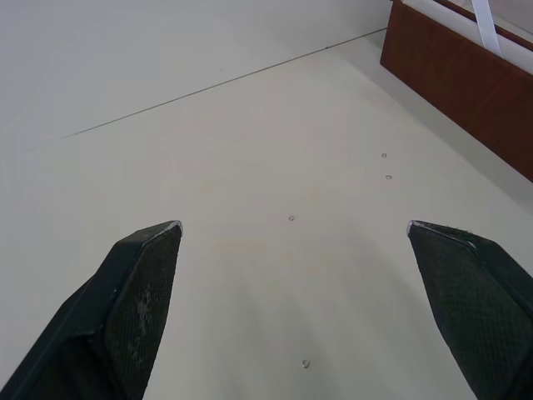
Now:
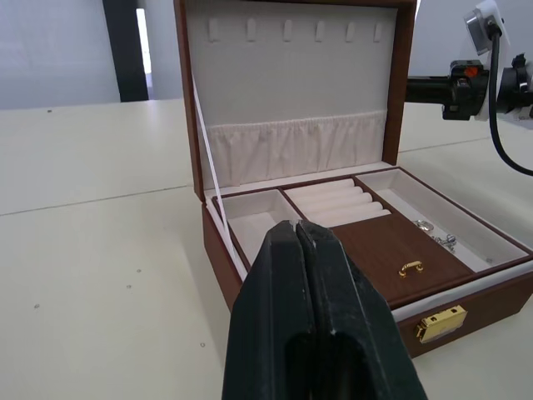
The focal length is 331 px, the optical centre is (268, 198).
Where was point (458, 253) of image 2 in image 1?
out of view
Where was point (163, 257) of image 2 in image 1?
[337, 81]
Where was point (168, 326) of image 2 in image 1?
[385, 140]
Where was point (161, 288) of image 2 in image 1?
[354, 109]
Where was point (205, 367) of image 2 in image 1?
[448, 170]
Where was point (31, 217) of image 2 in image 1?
[166, 65]
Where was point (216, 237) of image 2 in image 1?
[430, 32]
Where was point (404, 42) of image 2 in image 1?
out of view
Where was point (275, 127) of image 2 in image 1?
out of view
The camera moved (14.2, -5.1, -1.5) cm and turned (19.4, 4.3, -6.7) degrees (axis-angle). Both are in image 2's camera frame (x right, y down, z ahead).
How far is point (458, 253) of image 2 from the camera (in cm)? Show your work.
In image 1: out of view, so can't triangulate
Depth by eye ≈ 28.6 cm
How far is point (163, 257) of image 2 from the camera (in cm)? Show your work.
In image 1: (337, 81)
Lens distortion: small
Without the rotation = (337, 81) rotated by (-19.4, -4.3, 6.7) degrees = (314, 205)
Shift in x = 314 − 163 = 151 px
Pixels from centre = 314 − 268 = 46 px
Depth = (focal length × move right − pixels from centre × move ahead) ÷ shift = (331 × 14.2 − 46 × (-1.5)) ÷ 151 = (4700.2 − (-69)) ÷ 151 = 4769.2 ÷ 151 = 31.6 cm
